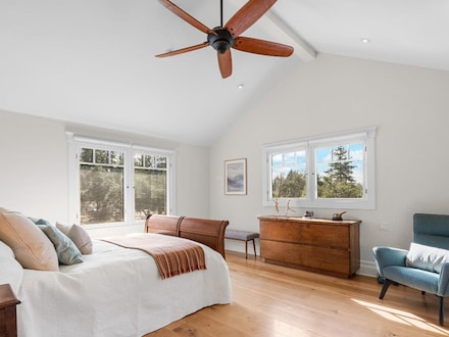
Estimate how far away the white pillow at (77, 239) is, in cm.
242.0
